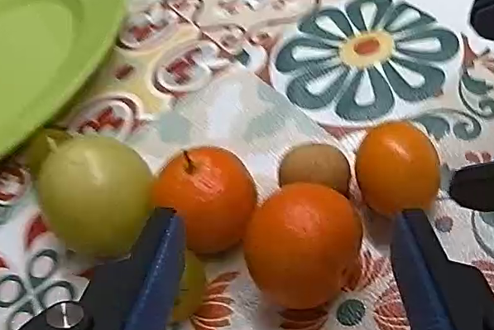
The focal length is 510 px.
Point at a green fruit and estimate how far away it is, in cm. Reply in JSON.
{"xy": [93, 186], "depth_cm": 17.4}
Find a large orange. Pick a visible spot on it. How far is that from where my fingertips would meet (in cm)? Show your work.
Where the fingertips would meet: at (286, 223), depth ≈ 13.1 cm
Large orange: at (304, 239), depth ≈ 14.9 cm
Ahead = object depth − fingertip depth = 14.9 − 13.1 = 1.8 cm
Right of the fingertips ≈ 0.5 cm
Down from the fingertips ≈ 1.0 cm
Straight-line distance = √(ahead² + right² + down²) = √(1.8² + 0.5² + 1.0²) = 2.1 cm
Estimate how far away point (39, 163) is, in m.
0.21
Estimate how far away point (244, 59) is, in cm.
26.5
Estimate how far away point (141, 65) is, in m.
0.28
